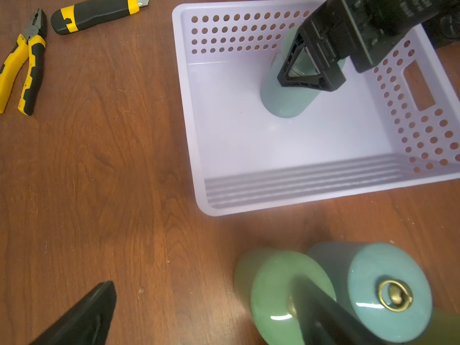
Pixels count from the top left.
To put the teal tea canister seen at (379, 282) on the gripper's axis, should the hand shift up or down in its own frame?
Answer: down
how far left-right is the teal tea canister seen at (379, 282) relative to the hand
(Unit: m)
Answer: 0.157 right
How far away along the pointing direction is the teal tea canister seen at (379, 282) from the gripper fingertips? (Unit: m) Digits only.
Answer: 0.053
